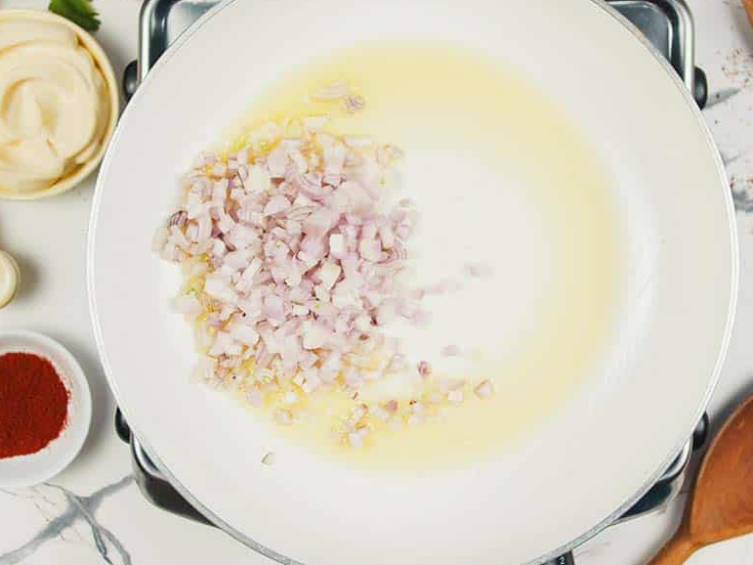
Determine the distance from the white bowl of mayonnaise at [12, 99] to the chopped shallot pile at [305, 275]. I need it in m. About 0.154 m.
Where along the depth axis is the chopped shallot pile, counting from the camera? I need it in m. Close to 0.516 m.
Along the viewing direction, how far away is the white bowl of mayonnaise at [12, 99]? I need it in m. 0.551 m or so.
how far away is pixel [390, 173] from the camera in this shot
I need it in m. About 0.526 m.
